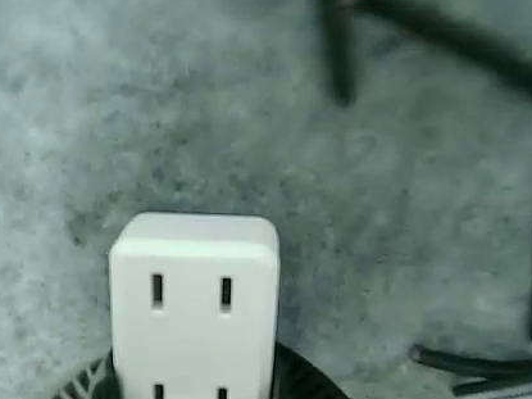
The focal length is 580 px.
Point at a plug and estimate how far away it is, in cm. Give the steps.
Location: (194, 277)
Edge pixels: (112, 346), (273, 352)
Size in pixels = sqrt((273 - 112)^2 + (352 - 346)^2) = 161 px
Physical size ≈ 3.0 cm
Distance from the camera = focal length * physical size / size in pixels = 580 * 3.0 / 161 = 10.8 cm
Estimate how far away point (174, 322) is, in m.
0.107
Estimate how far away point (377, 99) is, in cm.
11.3
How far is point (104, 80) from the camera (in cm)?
10.9
